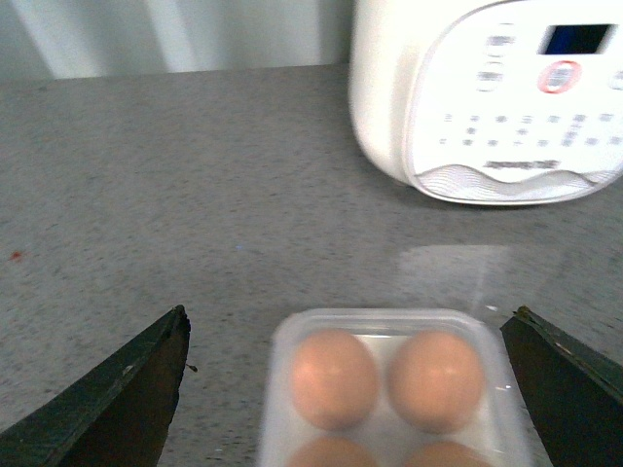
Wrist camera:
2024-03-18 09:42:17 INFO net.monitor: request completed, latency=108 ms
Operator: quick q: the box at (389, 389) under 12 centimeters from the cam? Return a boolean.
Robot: false
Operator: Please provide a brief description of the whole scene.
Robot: A white appliance with a control panel and a small dark display stands on a dark grey speckled surface. In the foreground, a clear container holds round brown objects that resemble eggs, between two black gripper fingers. The image is somewhat blurry.
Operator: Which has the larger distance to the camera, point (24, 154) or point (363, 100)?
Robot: Looking at point (24, 154) and point (363, 100), the one further back is point (24, 154).
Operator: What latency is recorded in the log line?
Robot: 108 ms
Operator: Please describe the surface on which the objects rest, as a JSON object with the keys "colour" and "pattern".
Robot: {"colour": "dark grey", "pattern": "speckled"}
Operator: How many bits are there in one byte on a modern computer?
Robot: Eight bits
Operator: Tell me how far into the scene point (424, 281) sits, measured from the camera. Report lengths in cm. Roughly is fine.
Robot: The estimated depth of point (424, 281) from the camera is 26 centimeters.
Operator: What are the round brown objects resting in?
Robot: A clear plastic container
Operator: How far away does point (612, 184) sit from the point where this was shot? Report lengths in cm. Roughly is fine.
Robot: From the look of it, point (612, 184) is 32 centimeters from the camera.
